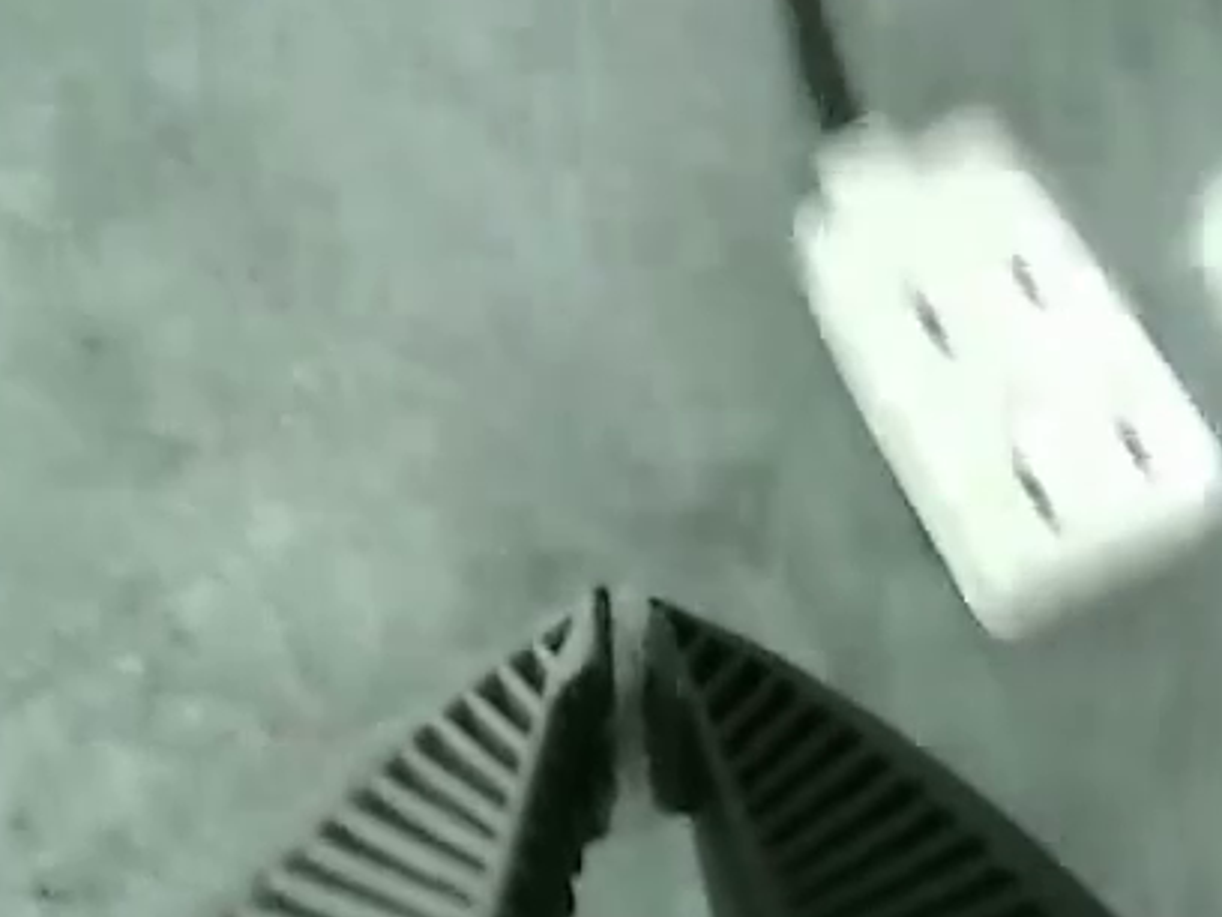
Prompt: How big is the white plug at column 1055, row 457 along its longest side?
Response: About 6.6 cm

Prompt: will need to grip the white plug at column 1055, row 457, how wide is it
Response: About 3.1 cm

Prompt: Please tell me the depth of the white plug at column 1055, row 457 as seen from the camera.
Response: About 14.4 cm

